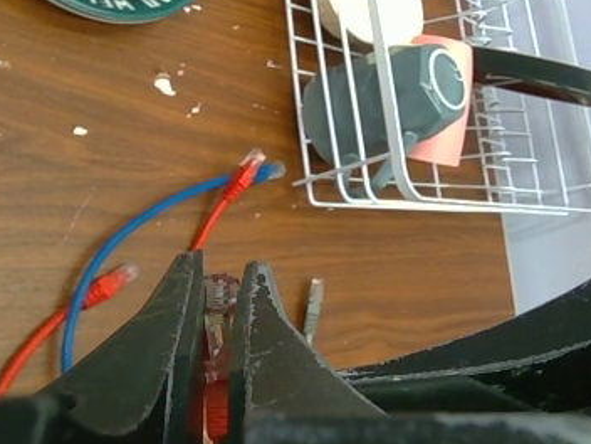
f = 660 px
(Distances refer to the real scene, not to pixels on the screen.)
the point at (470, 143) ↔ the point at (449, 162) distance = 19.4 centimeters
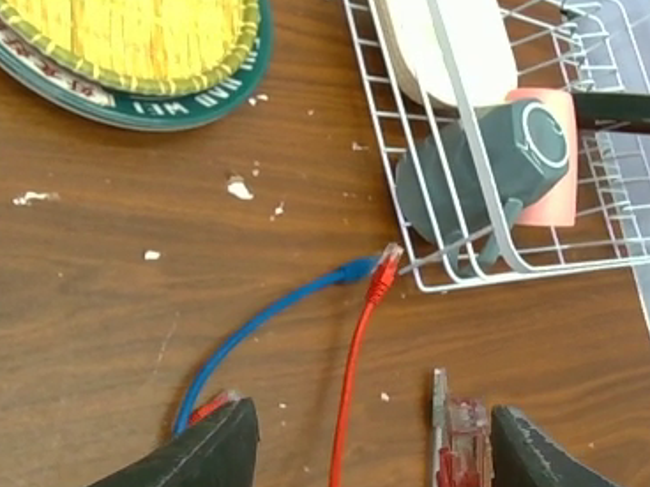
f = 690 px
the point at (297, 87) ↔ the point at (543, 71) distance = 32.0 centimeters
